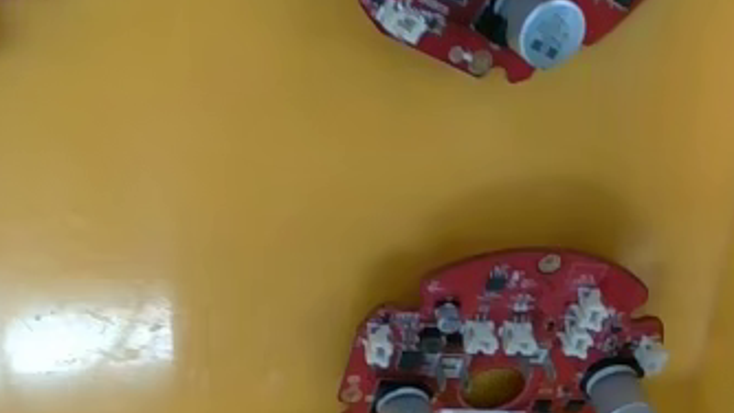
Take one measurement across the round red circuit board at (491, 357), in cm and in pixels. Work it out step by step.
Actual size ≈ 8.9 cm
Opposite edges: (346, 406), (642, 307)
Size in the image = √((642 - 346)² + (406 - 307)²) = 312 px
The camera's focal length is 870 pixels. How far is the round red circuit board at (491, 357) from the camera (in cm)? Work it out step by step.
Distance = focal length × actual size / size in the image = 870 × 8.9 / 312 = 24.8 cm
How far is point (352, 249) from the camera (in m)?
0.233
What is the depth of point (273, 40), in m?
0.202
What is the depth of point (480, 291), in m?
0.230
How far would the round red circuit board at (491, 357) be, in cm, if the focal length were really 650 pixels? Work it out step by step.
Distance = focal length × actual size / size in the image = 650 × 8.9 / 312 = 18.5 cm
